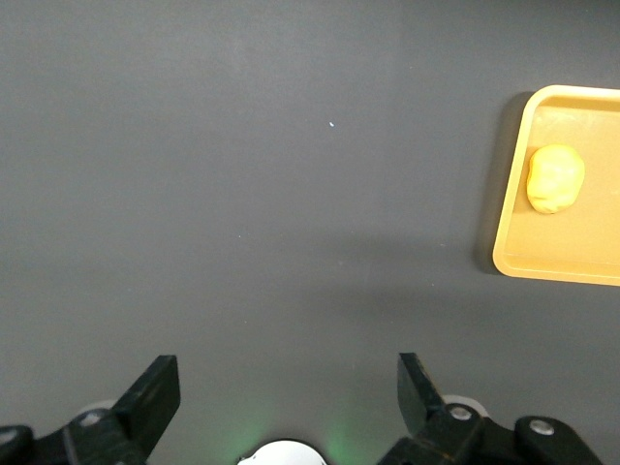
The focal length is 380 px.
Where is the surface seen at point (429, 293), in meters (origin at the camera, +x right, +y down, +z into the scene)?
(0.181, 0.088, 0.582)

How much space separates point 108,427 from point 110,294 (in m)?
0.58

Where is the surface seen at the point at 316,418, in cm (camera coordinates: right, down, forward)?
(0.6, 31.8, 65.1)

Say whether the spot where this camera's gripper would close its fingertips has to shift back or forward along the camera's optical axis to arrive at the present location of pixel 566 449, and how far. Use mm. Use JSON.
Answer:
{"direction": "back", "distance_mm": 76}

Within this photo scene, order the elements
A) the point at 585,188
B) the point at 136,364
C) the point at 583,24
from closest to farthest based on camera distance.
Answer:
the point at 583,24 < the point at 585,188 < the point at 136,364

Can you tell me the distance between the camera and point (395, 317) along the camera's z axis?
0.59m

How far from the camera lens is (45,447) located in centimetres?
10.1

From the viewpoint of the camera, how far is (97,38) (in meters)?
0.51

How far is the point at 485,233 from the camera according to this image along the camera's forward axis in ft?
1.81

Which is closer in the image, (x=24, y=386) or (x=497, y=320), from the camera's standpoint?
(x=497, y=320)

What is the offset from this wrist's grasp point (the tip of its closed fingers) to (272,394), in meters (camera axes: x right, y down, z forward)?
(-0.059, 0.209, 0.478)

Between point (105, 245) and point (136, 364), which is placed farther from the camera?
point (136, 364)

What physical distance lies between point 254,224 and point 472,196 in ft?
1.05

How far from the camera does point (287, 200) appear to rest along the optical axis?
553 millimetres

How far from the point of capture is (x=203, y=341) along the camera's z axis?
621mm

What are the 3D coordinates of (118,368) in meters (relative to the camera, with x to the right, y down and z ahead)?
(-0.335, 0.228, 0.642)

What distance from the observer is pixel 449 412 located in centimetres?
10.6

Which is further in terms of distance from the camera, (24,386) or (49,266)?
(24,386)

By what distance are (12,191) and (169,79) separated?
30.3 cm

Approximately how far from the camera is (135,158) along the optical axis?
0.55 m

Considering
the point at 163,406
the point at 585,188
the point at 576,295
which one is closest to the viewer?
the point at 163,406

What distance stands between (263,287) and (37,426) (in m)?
0.51

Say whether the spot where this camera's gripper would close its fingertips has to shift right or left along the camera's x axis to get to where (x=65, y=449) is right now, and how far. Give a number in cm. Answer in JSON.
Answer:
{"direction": "left", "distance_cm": 5.4}

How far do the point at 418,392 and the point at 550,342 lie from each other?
0.60 meters

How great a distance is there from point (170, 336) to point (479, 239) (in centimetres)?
51.5

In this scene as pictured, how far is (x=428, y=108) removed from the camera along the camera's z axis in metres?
0.51

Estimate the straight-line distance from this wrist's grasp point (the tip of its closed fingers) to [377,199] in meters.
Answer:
0.41
